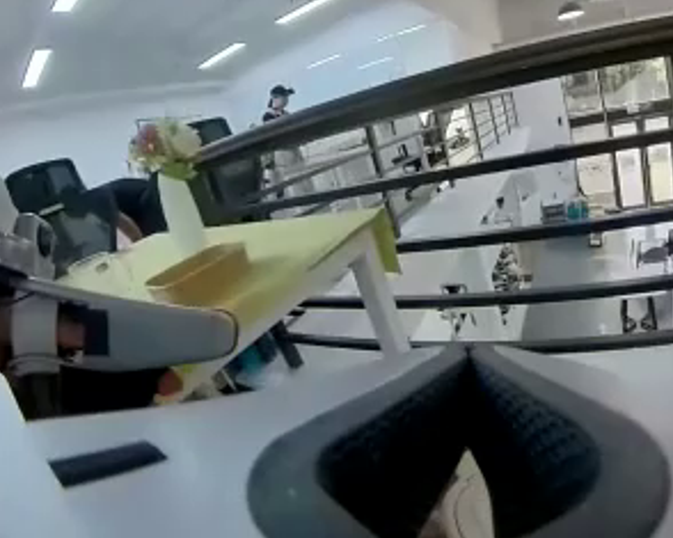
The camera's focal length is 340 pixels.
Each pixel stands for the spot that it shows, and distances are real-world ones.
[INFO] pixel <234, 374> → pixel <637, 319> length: 471.1 cm
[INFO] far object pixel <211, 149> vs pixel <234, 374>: Pixel <234, 374>
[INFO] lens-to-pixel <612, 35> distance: 38.3 cm
